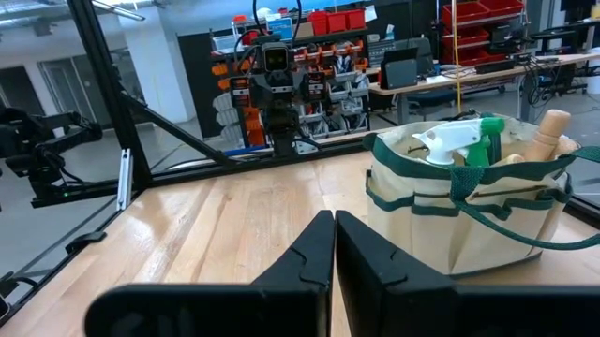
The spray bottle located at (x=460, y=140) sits 11.6 inches from the camera.
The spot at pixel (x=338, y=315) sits 11.9 inches from the camera.
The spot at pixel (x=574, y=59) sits 91.5 inches from the camera.
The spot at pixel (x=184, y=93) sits 204.4 inches from the camera.
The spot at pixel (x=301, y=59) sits 88.3 inches from the camera.
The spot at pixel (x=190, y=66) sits 156.4 inches from the camera.
